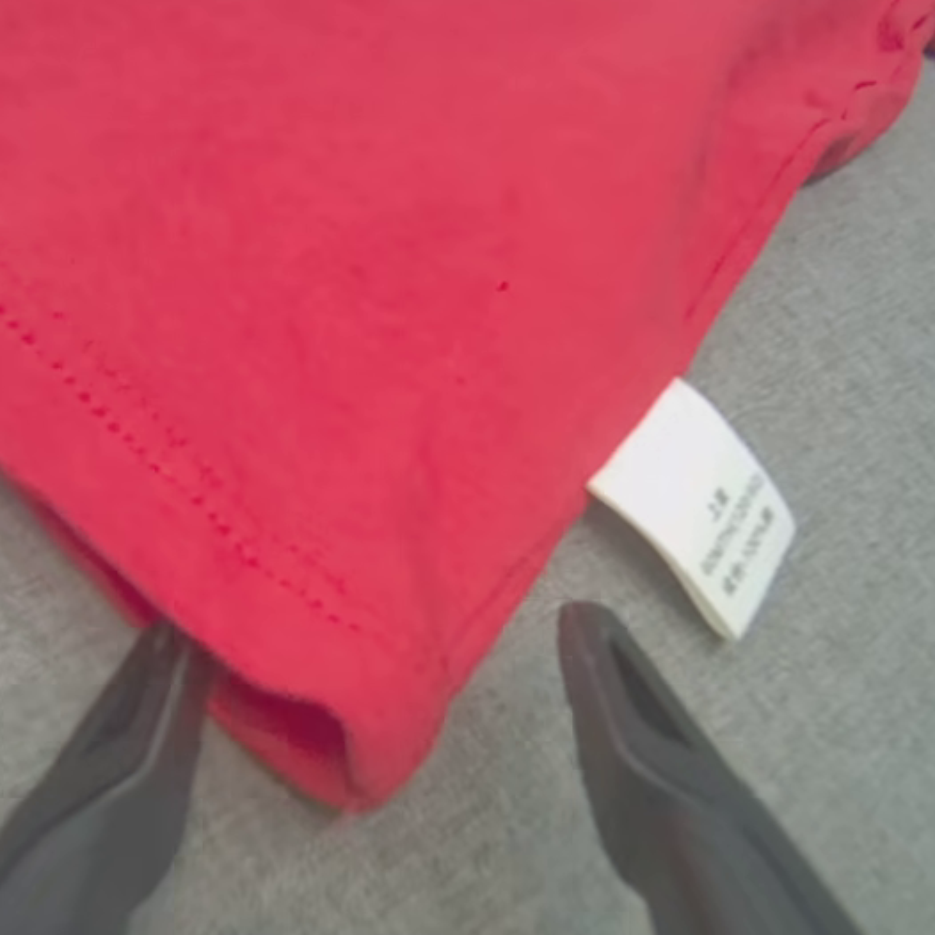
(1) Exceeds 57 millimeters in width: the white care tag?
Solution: No.
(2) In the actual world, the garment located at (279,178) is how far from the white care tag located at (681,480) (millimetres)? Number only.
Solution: 70
